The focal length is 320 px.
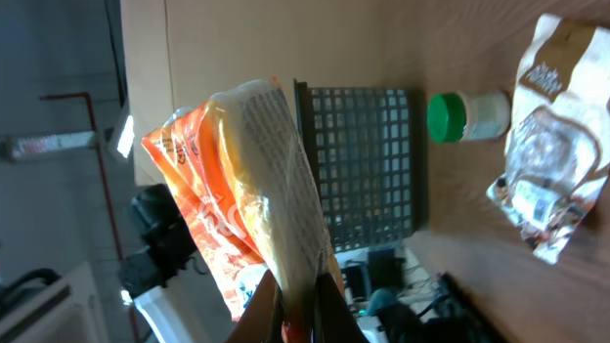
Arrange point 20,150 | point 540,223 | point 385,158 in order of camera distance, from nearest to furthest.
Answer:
1. point 540,223
2. point 385,158
3. point 20,150

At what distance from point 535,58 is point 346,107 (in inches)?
14.41

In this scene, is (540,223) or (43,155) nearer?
(540,223)

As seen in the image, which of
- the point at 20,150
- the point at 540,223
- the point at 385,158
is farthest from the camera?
the point at 20,150

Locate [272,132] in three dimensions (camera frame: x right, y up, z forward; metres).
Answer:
(-0.009, 0.011, 0.086)

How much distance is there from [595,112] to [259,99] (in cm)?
29.6

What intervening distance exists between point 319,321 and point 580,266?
377 mm

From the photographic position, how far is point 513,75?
1.264 feet

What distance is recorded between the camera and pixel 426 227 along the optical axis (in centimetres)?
74.0

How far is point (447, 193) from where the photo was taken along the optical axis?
2.008 ft

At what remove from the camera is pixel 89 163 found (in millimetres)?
2470

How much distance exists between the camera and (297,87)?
62.9cm

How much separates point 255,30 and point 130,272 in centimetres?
75.4

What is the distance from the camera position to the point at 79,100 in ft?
7.859

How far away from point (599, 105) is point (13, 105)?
3.256 metres

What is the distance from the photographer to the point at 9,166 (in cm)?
241.6

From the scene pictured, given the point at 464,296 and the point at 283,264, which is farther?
the point at 464,296

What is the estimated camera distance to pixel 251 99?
0.274 ft

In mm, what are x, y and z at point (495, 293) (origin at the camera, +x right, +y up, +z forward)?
(290, -186, 481)

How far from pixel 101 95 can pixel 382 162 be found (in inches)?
98.57

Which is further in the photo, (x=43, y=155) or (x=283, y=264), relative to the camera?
(x=43, y=155)

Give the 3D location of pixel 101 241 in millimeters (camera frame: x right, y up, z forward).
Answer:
(-1668, -576, 2569)

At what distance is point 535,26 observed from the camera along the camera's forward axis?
34.3cm
